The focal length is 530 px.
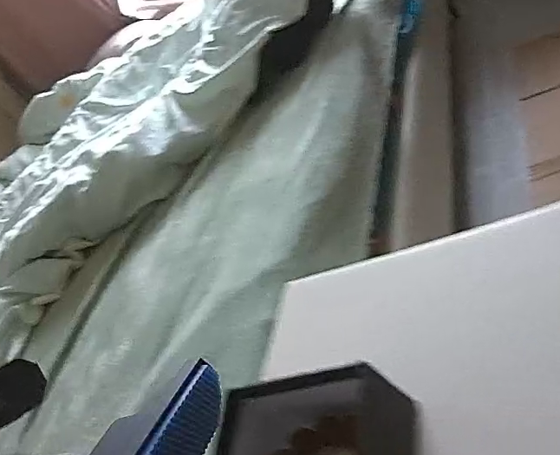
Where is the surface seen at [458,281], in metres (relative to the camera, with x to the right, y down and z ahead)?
(0.116, 0.036, 0.336)

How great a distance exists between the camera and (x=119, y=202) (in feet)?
2.720

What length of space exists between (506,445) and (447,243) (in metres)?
0.158

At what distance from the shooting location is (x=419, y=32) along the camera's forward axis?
3.504ft

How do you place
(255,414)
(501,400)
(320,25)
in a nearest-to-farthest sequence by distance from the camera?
(501,400) → (255,414) → (320,25)

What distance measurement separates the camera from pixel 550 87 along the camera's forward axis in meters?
1.070

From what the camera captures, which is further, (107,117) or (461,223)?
(107,117)

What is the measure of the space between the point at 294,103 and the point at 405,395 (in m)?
0.507

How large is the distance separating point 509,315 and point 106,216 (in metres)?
0.704

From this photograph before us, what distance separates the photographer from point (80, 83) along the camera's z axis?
4.816 feet

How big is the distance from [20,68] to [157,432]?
2.575m

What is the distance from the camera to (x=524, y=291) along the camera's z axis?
0.964 feet

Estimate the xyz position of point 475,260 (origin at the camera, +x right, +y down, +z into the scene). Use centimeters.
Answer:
(12.8, 2.2, 33.5)

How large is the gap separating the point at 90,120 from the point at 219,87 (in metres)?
0.604

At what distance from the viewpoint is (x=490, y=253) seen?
330mm

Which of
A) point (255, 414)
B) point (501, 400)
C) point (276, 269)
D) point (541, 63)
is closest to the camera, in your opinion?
point (501, 400)

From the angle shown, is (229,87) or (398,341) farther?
(229,87)

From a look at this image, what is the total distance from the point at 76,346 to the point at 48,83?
193.3 centimetres

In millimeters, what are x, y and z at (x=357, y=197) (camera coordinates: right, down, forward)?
(90, -36, 618)

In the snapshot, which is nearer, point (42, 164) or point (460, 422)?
point (460, 422)

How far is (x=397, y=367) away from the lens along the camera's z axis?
0.326 meters

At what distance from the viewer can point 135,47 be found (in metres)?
1.320

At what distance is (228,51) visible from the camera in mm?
830
